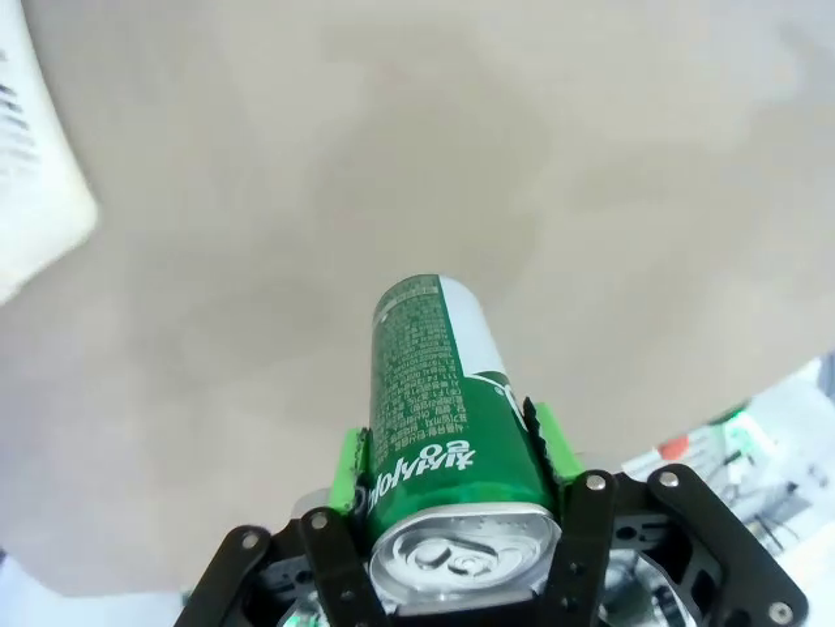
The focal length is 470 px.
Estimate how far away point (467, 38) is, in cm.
22.3
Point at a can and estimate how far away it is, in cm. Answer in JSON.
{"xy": [462, 525], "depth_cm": 10.4}
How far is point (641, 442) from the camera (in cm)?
37.6
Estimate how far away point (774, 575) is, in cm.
6.4
